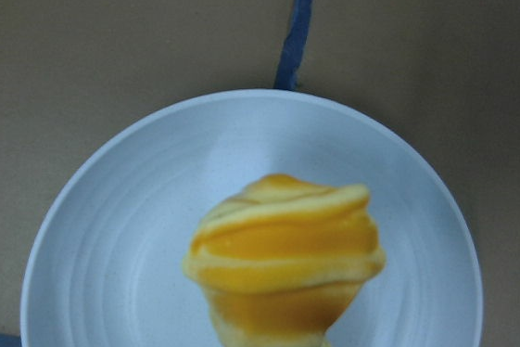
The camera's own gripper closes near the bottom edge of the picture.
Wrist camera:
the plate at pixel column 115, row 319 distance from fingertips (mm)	86
